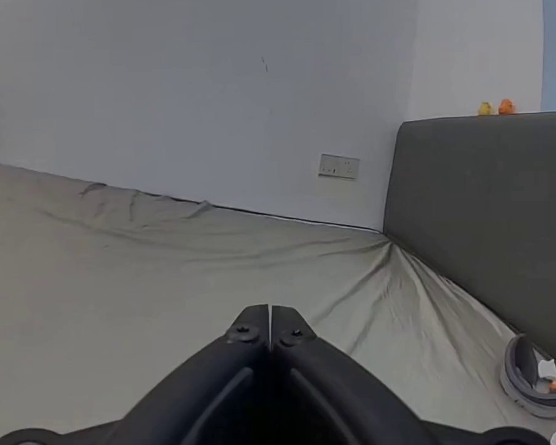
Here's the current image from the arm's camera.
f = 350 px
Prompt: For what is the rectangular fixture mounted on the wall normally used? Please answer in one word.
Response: Power

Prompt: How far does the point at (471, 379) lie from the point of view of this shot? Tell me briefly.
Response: Depth: 0.514 m.

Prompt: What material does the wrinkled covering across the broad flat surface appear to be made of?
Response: It appears to be made of fabric.

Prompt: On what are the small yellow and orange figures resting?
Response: They are resting on top of the dark grey upright panel.

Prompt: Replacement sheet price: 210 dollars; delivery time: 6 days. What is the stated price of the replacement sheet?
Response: 210 dollars

